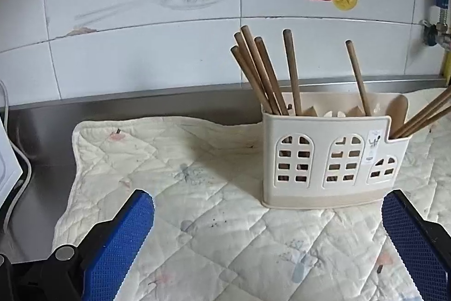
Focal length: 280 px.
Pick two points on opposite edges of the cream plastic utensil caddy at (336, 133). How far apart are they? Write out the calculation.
Physical size ≈ 15.5 cm
Endpoints: (336, 92), (336, 207)
Size in the image = 207 − 92 = 115 px
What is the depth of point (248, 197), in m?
0.384
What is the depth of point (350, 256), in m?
0.291
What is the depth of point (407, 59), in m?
0.521
